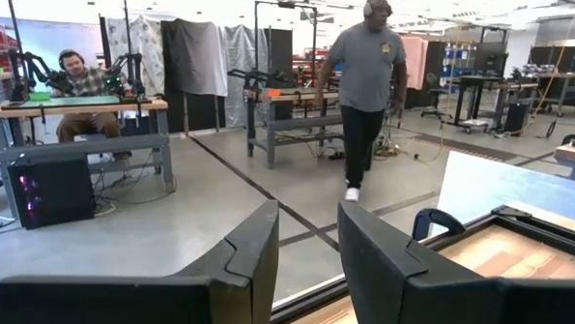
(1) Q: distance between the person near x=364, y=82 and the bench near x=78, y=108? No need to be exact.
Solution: 7 feet
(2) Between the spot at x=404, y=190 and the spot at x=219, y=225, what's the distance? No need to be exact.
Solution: 6 feet
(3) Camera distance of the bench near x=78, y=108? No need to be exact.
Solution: 7 feet
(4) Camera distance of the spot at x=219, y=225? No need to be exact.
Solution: 8 feet
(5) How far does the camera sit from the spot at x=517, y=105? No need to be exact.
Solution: 17 feet
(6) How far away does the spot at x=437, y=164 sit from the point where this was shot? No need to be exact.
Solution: 13 feet
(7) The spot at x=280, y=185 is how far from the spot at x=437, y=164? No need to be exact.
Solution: 7 feet
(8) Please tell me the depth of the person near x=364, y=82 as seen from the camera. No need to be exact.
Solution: 8 feet
